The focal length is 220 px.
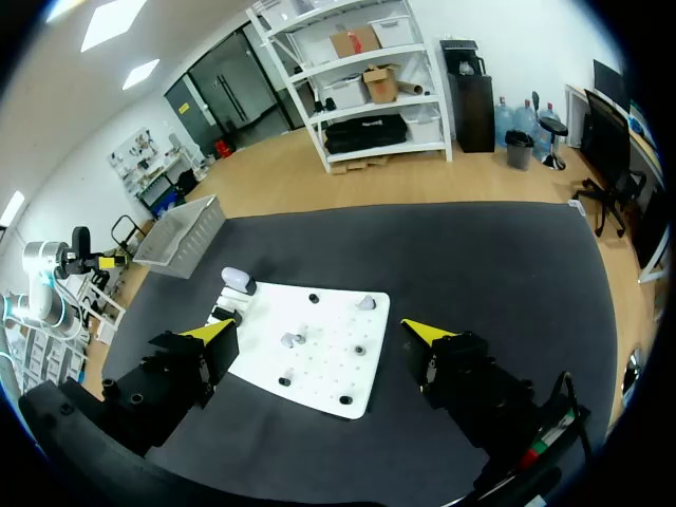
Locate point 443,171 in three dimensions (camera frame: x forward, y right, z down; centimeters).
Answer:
(152.1, 92.9, -58.9)

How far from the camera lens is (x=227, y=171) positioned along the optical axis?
3.50 meters

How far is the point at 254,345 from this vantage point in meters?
0.29

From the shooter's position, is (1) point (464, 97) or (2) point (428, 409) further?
(1) point (464, 97)

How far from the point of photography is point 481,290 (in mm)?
225

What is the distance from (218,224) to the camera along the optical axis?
22.38 inches

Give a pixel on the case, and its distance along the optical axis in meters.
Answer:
(238, 281), 0.327 meters

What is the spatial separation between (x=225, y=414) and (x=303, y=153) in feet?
9.23

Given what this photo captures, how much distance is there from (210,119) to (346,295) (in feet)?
15.24

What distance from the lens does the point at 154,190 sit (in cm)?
303.0

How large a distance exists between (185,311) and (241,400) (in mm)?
260

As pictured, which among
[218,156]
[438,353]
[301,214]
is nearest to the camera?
[438,353]

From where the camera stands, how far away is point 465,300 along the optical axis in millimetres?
227

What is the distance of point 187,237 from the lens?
0.47m

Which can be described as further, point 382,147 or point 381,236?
point 382,147

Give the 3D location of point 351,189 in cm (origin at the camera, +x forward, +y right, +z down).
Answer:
(178.6, 21.3, -46.4)

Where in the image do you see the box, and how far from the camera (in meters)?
(190, 238), 0.479 meters

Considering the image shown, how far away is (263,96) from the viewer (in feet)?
10.35

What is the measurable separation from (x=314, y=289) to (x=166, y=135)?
469.9 centimetres

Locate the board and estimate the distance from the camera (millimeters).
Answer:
(327,369), 234 millimeters
